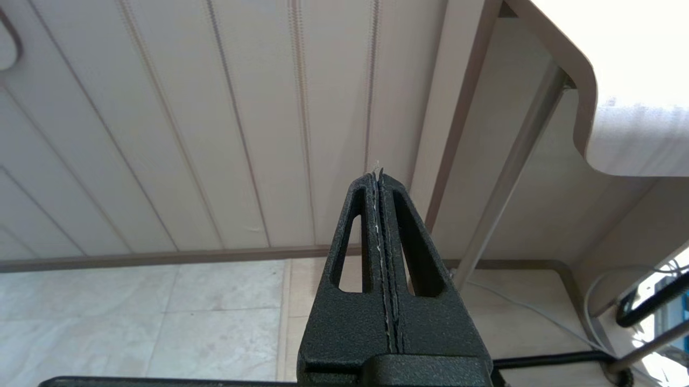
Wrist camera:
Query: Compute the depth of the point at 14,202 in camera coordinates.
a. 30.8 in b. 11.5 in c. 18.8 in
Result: a. 30.8 in
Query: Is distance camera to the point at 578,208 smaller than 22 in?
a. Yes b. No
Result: b. No
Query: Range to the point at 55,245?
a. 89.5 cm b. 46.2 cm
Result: a. 89.5 cm
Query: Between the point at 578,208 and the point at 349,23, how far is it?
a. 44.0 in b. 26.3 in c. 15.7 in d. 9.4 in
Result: b. 26.3 in
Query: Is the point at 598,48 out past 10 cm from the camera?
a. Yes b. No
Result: a. Yes
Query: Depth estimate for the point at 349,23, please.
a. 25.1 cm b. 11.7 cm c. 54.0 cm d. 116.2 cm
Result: c. 54.0 cm
